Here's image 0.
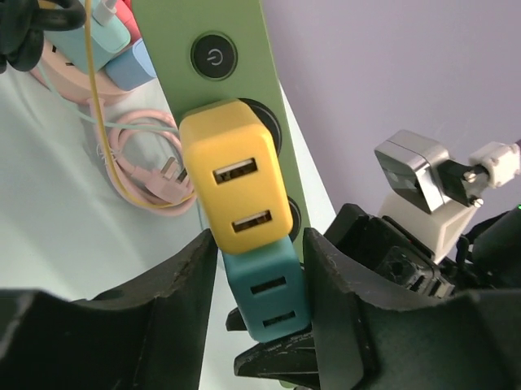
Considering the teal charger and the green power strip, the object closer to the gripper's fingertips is the teal charger.
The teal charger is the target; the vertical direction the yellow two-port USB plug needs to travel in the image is down.
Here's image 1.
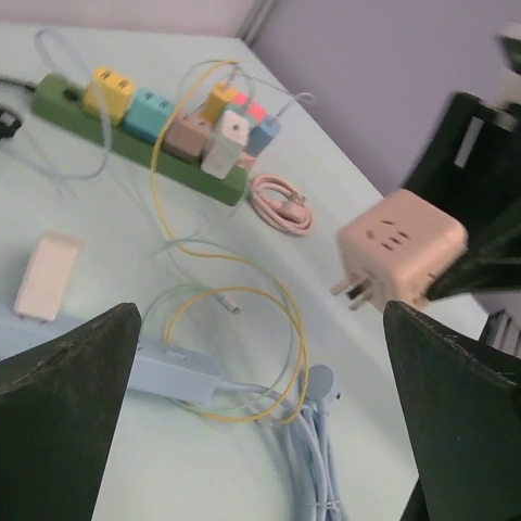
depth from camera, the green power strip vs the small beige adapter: farther
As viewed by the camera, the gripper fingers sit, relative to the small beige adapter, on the right.
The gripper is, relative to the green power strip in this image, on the right.
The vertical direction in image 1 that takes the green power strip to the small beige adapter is down.
